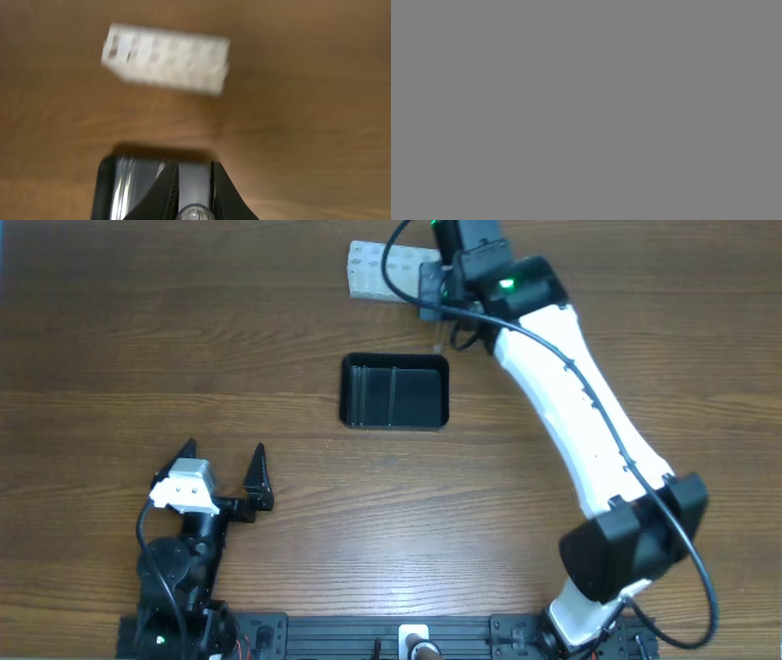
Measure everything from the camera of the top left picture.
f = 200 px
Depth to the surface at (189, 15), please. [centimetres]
39 centimetres

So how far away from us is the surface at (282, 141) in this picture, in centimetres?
33 centimetres

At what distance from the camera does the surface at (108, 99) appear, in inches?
15 inches

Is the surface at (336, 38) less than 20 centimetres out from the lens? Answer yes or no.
No

